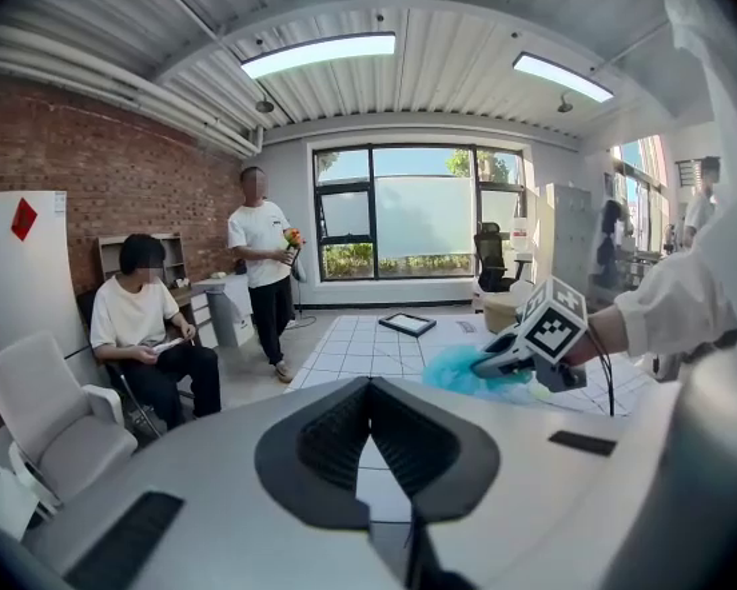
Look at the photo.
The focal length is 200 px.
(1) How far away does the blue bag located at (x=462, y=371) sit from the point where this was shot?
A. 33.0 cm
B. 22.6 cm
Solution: A
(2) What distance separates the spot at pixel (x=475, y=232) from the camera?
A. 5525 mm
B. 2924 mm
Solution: B
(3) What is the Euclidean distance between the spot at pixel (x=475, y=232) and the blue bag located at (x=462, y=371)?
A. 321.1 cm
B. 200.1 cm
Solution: A
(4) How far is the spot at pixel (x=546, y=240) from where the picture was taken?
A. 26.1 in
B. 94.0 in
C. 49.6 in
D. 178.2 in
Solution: B
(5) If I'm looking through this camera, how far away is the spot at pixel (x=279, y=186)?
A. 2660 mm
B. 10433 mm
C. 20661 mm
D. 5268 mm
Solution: A
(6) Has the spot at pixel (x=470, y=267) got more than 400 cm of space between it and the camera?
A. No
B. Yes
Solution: A
